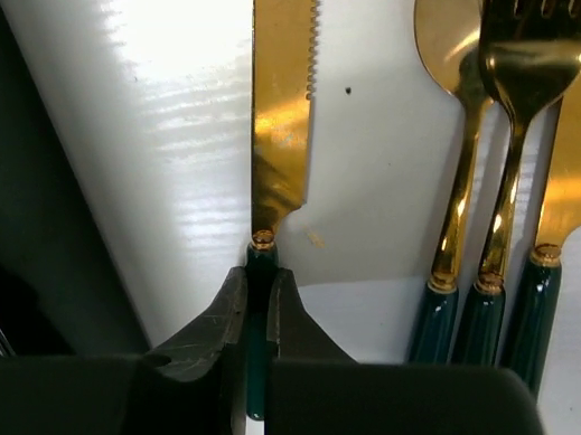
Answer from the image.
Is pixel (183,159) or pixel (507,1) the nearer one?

pixel (507,1)

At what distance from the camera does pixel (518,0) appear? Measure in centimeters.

9.9

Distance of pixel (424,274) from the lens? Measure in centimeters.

14.2

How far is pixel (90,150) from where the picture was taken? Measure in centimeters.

13.6

